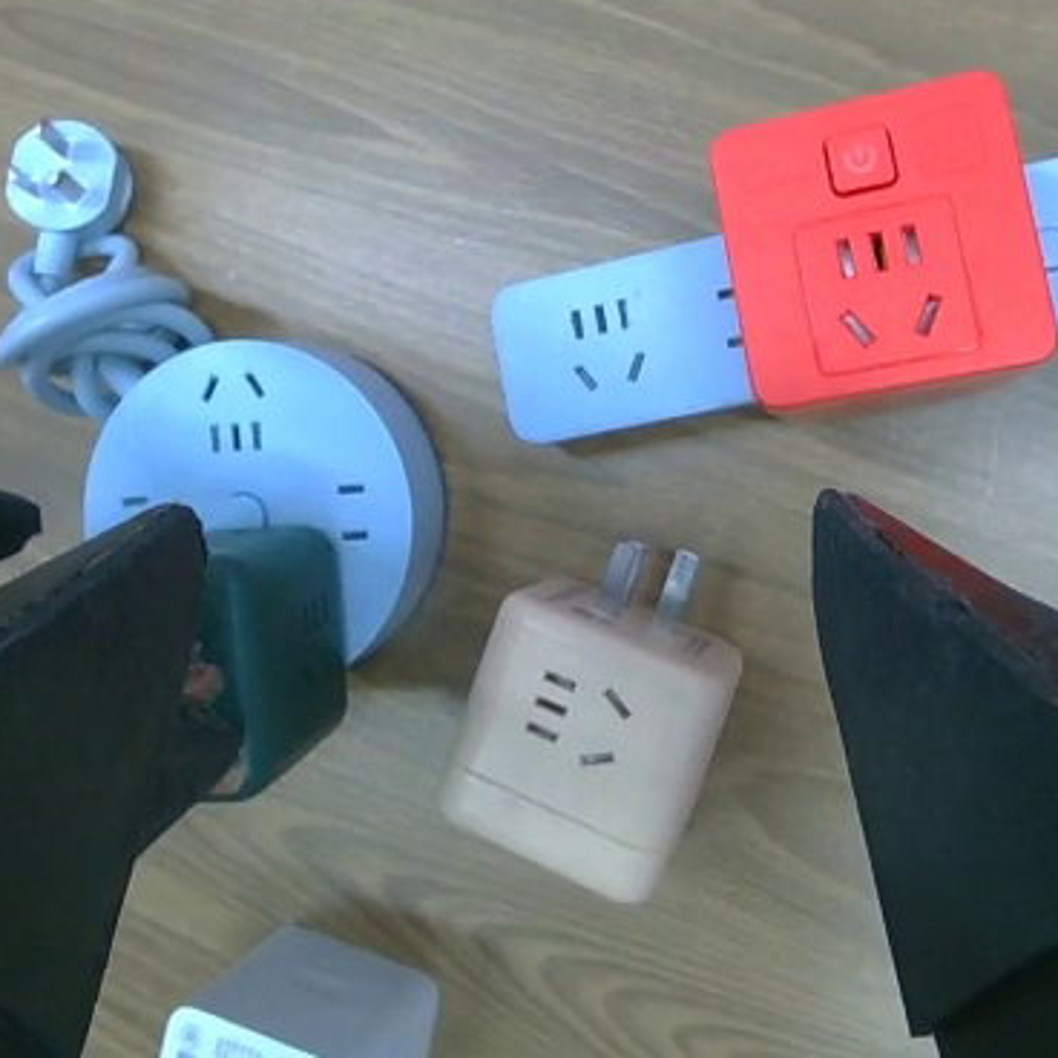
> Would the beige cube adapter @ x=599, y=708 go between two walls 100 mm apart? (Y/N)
Y.
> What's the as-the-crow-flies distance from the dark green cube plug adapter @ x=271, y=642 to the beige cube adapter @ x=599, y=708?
77 mm.
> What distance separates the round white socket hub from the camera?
320 mm.
